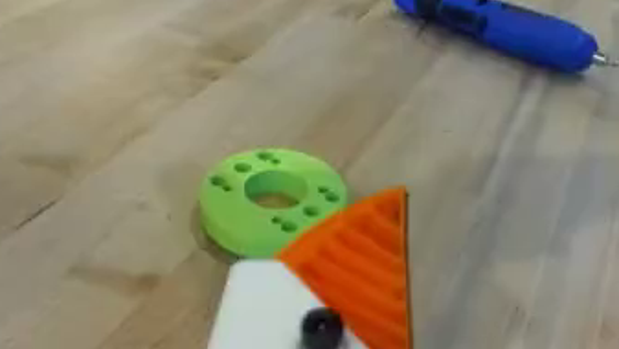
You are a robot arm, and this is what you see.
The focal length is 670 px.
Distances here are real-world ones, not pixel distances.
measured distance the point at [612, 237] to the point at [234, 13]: 40.0 centimetres
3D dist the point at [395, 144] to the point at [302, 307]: 34.1 centimetres
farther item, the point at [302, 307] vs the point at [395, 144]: the point at [395, 144]
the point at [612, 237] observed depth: 42.6 centimetres
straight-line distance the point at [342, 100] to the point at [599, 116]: 22.4 centimetres
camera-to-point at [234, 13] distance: 64.7 centimetres
